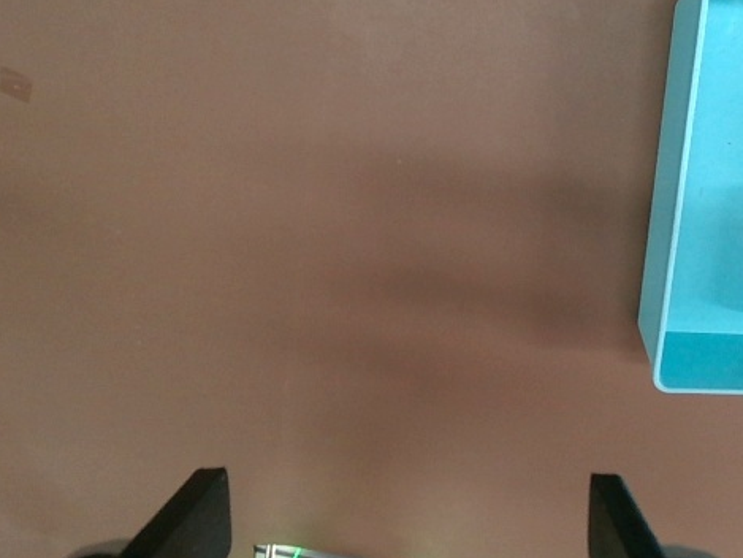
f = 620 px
jaw alignment to the box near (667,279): right by 17.5 cm / up by 1.4 cm
TCP to the box along tool axis: 30.2 cm
